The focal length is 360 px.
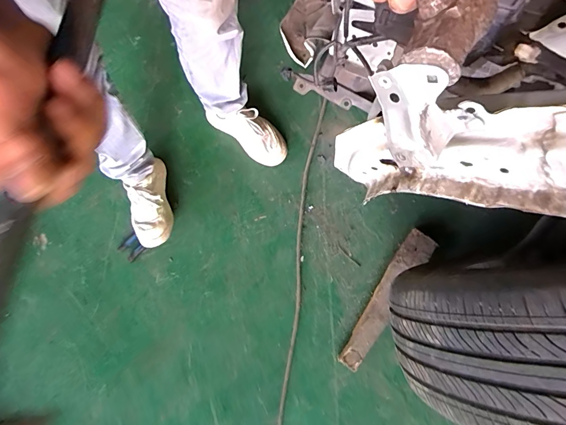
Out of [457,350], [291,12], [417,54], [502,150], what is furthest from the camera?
[291,12]

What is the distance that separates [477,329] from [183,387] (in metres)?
0.70

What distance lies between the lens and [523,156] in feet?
0.89

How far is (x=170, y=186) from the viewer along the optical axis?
1010mm

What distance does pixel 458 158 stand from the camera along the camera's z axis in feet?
1.03

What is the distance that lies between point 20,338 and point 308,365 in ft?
2.18

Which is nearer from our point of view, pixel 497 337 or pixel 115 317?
pixel 497 337

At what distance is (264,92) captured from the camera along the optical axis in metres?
1.06

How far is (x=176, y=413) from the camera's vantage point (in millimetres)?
849

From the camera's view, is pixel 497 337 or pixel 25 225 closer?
pixel 25 225

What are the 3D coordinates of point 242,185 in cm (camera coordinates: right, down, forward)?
(-11.3, -7.4, 99.5)

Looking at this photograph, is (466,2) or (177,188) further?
(177,188)

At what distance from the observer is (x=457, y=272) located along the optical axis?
0.49 meters

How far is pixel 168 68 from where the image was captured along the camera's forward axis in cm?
112.5

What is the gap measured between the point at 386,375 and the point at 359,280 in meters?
0.23

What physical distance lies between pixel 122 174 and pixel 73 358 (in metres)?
0.47

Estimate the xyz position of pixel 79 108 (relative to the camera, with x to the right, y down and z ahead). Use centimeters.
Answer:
(-12.9, -6.6, 22.6)

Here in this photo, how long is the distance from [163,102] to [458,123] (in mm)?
971

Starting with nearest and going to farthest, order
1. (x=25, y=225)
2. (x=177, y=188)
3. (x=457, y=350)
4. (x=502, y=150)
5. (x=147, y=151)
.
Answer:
1. (x=25, y=225)
2. (x=502, y=150)
3. (x=457, y=350)
4. (x=147, y=151)
5. (x=177, y=188)

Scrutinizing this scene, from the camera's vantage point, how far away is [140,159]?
880 mm

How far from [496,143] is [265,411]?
2.623 feet

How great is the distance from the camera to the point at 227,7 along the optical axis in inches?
24.25

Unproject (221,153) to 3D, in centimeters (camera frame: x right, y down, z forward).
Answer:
(-17.5, -16.9, 101.9)
